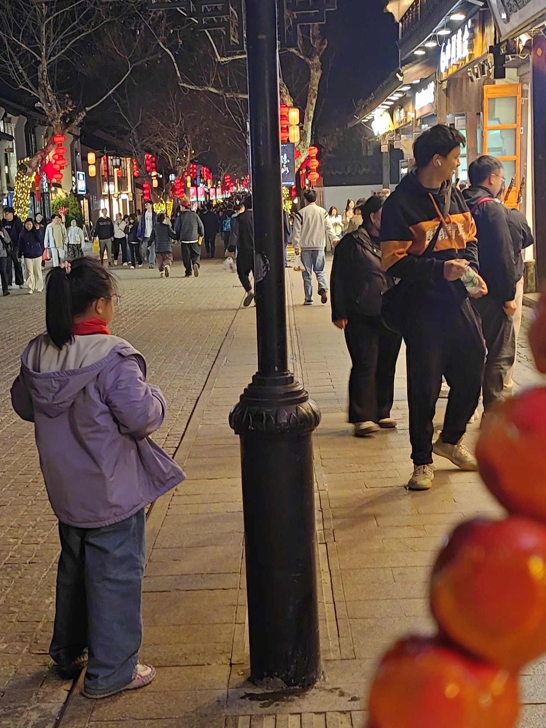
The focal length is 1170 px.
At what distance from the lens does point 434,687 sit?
3.45 feet

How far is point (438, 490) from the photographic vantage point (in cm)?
802

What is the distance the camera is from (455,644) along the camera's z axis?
1076 mm

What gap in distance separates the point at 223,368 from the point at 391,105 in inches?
1057

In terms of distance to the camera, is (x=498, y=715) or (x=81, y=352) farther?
(x=81, y=352)

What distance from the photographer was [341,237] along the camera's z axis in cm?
959

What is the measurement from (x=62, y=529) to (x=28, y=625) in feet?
3.90

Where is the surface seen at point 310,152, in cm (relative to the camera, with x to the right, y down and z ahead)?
(111, -629, 3587)

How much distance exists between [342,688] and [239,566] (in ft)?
6.33

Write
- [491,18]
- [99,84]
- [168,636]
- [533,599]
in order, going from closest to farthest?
[533,599] < [168,636] < [491,18] < [99,84]

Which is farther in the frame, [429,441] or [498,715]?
[429,441]

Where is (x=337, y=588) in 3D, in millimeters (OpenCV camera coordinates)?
(335, 1179, 6109)

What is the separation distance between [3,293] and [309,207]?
12071mm

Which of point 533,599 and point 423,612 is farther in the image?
point 423,612

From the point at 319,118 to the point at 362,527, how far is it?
199ft

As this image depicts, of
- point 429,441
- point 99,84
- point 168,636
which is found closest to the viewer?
point 168,636

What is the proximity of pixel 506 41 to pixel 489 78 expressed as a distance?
9.42 ft

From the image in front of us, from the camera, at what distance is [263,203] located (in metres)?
4.60

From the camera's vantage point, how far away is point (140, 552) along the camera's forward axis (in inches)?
192

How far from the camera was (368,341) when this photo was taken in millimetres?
9913

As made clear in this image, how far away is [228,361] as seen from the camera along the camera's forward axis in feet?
49.7

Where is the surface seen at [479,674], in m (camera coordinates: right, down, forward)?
(0.19, 0.28, 1.06)

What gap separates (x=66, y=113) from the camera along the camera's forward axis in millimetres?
41285
